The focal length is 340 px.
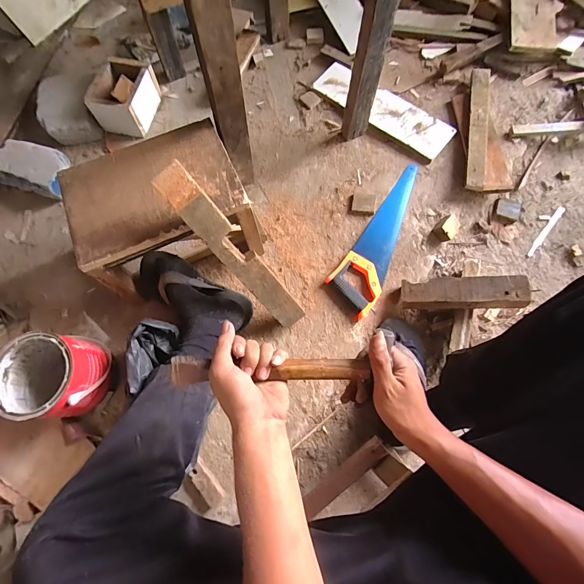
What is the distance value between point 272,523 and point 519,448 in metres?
0.346

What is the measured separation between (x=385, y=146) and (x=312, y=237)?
340 mm

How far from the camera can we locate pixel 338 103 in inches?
37.03

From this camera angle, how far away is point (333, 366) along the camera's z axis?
0.392 m

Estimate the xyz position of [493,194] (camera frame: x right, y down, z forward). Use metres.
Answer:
(0.521, -0.252, 0.873)

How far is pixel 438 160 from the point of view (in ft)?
2.884

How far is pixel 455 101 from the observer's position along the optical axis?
3.052 ft

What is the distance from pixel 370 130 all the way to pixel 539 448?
81.0 centimetres

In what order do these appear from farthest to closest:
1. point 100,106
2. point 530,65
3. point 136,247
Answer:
point 530,65, point 100,106, point 136,247

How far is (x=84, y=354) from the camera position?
643 mm

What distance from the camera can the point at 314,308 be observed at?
0.770m

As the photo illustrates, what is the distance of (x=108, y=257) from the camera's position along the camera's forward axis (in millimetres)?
599

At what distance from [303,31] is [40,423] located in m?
1.259

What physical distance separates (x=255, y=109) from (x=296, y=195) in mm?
306

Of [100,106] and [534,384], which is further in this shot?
[100,106]

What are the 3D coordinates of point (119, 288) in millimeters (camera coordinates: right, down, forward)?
(-357, -7, 698)

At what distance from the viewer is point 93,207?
2.060ft

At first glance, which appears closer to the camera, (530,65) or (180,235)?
(180,235)

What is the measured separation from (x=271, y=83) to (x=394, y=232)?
1.930 feet

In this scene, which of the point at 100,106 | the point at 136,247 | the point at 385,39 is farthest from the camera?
the point at 100,106

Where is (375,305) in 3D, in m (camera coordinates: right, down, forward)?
(0.191, 0.031, 0.774)

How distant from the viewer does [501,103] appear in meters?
0.931

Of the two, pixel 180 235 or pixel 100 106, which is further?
pixel 100 106
